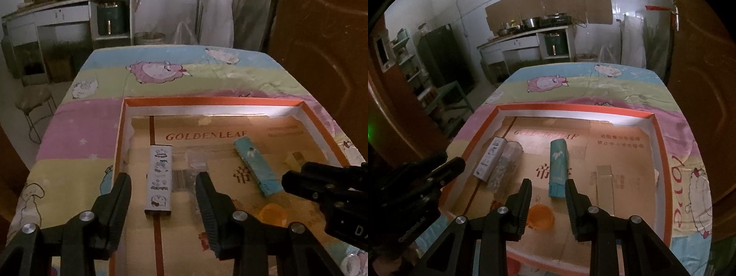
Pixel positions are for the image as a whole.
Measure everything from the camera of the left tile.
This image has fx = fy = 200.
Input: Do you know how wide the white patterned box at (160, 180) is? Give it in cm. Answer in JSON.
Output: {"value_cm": 2.5}
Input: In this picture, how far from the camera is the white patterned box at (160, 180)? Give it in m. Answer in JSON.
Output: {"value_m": 0.191}
